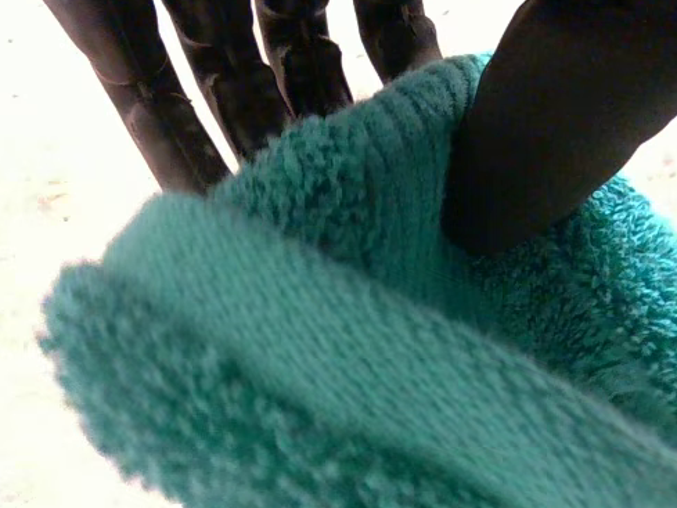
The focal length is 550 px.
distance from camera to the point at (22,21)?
62.9 centimeters.
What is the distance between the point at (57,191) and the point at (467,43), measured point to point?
59.3 centimeters.
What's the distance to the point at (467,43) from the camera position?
80.2 centimeters.
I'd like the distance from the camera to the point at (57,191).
64.5 centimeters.
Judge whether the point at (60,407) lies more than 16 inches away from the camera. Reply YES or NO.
YES.
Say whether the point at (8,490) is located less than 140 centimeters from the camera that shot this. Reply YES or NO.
YES.
